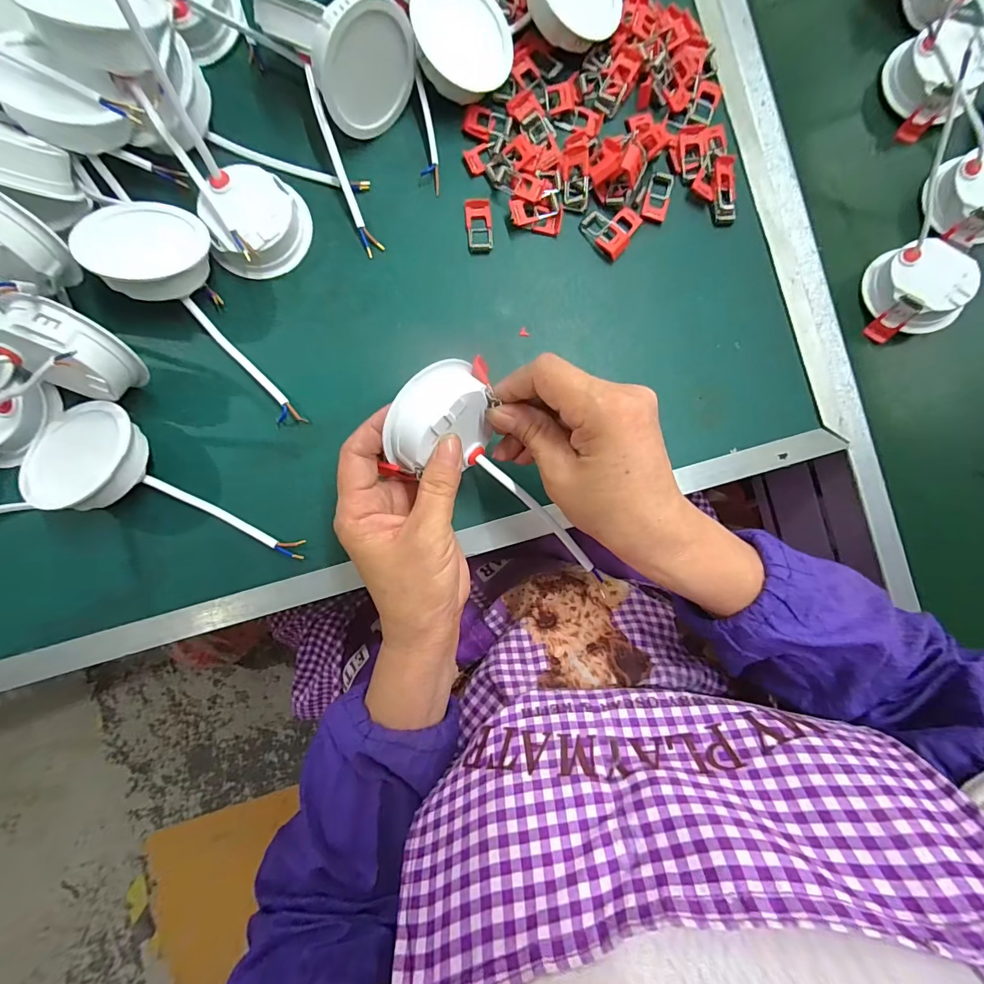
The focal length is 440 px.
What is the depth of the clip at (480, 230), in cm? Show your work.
Opposite edges: (477, 198), (481, 254)
True size ≈ 4.1 cm
Size in the image = √((481 - 477)² + (254 - 198)²) = 56 px
Distance = focal length × true size / size in the image = 440 × 4.1 / 56 = 32.2 cm
